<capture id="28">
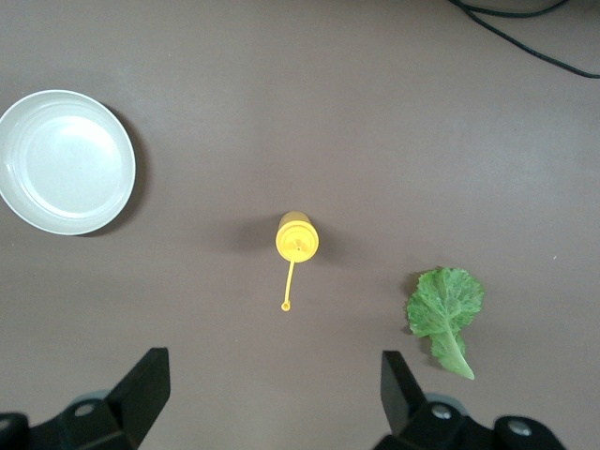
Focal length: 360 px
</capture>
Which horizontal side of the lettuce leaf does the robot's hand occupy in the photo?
left
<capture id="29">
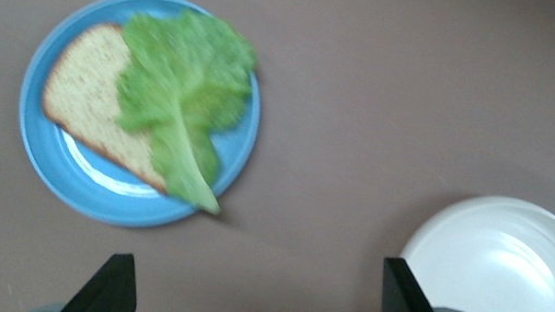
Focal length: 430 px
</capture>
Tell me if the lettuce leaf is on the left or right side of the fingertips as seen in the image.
left
